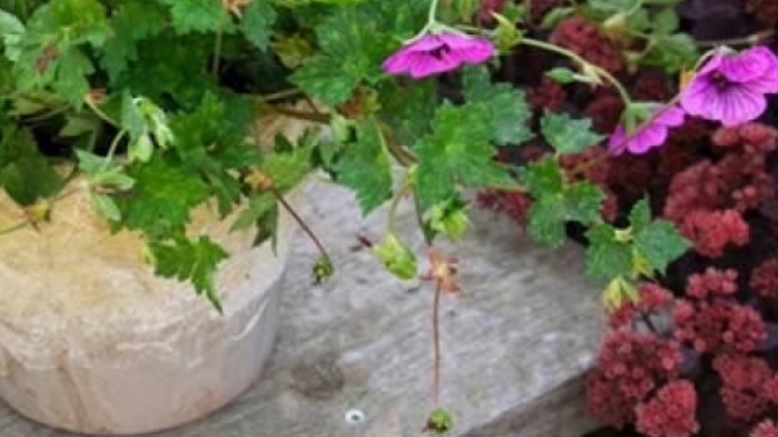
[INFO] the weathered stone pot near (x=118, y=323) z-depth (feet): 5
[INFO] the green lobed leaf near (x=456, y=154) distance to camera (feet): 4
